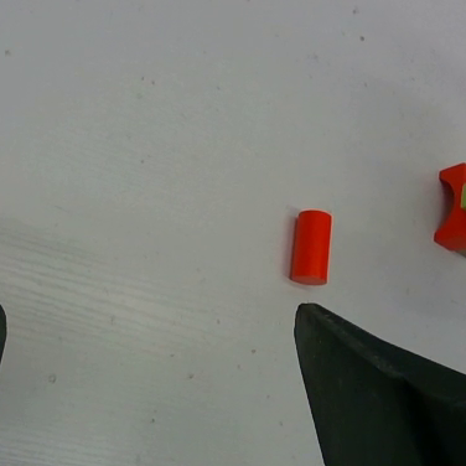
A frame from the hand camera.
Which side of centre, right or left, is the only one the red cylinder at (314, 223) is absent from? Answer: left
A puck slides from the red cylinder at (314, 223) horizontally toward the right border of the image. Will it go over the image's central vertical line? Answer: no
